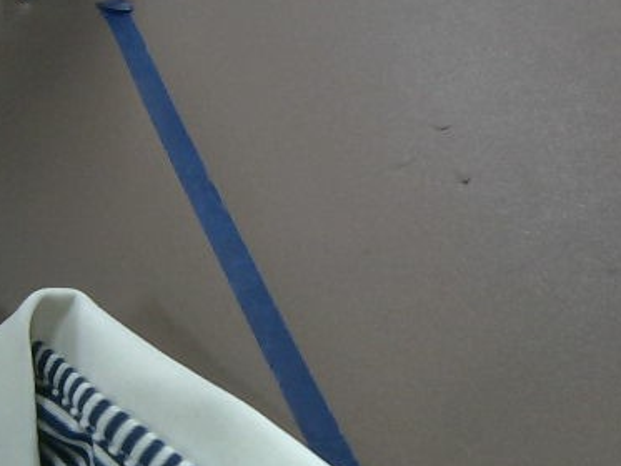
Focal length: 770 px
- Can you measure the surface at 52,230 to the surface at 620,333, in mm?
- 192 mm
- Is the surface at 485,292 less than 100 mm out from the lens? (yes/no)
- no
- How much is the distance from the surface at 485,292 to the surface at 275,65, in mm?
- 118 mm
- How far does the camera sit from the surface at 208,157, in mm?
- 270 mm
